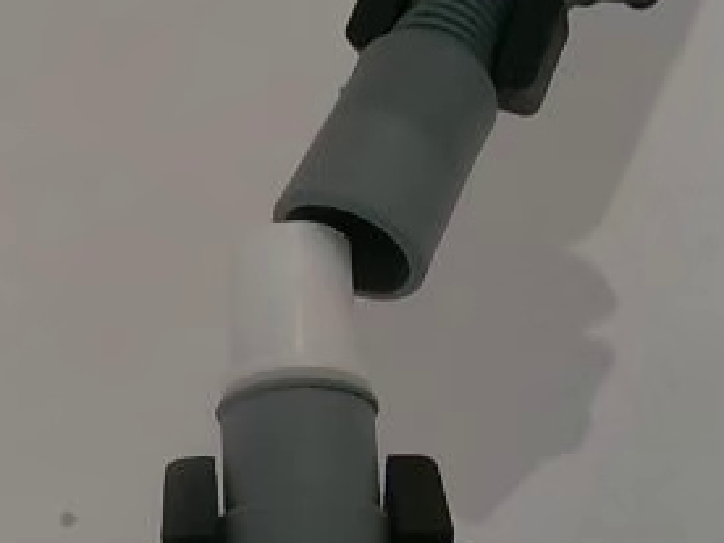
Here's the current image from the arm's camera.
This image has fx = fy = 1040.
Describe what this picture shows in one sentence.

A grey hollow tube held by dark gripper fingers is tilted over the end of a white cylinder on a grey base, against a pale surface with shadows.

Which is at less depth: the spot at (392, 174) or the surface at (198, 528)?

the surface at (198, 528)

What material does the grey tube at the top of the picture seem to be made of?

It seems to be made of plastic.

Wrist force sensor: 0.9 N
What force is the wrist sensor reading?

0.9 N

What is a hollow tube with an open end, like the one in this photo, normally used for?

Carrying air or fluid

